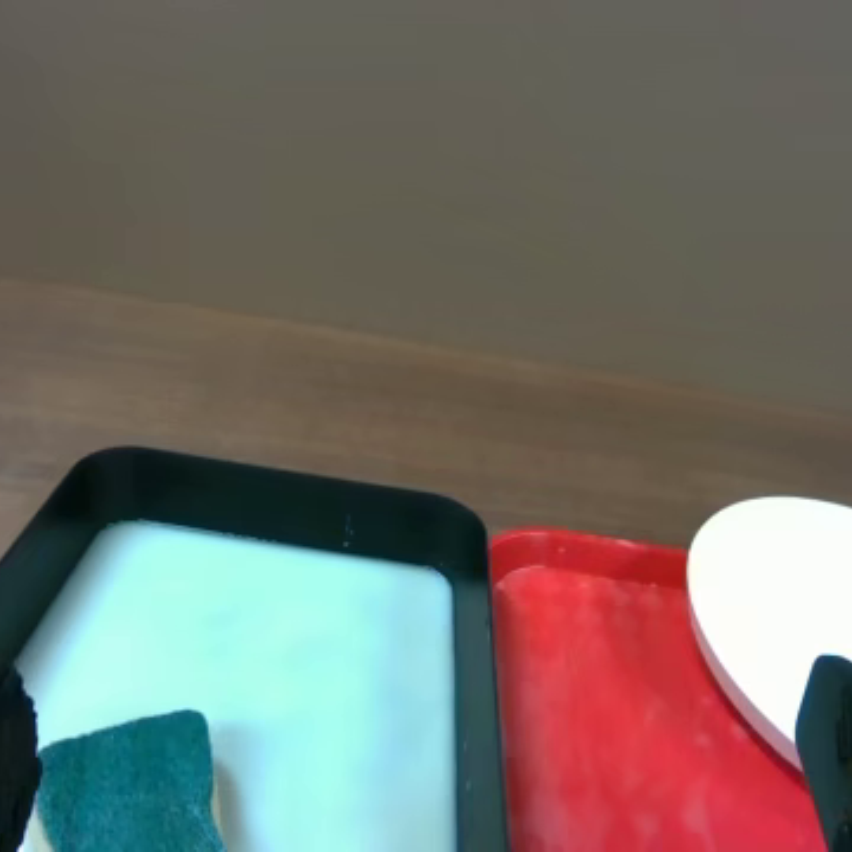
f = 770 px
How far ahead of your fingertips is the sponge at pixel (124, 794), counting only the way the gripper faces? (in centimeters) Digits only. 8.0
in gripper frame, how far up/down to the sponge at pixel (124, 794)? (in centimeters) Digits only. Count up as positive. -12.0
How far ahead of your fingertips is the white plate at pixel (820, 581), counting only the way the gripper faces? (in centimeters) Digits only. 25.4
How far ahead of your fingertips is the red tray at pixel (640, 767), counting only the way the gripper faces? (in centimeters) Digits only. 13.7
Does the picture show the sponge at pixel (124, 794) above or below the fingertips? below
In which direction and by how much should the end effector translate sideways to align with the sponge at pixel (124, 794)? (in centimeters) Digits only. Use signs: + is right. -8.4
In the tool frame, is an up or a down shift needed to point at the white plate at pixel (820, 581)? down
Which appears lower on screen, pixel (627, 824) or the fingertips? pixel (627, 824)
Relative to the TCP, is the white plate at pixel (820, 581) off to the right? yes
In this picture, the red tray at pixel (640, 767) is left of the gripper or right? right
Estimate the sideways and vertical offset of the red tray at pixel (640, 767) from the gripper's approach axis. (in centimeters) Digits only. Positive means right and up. (8.6, -17.6)
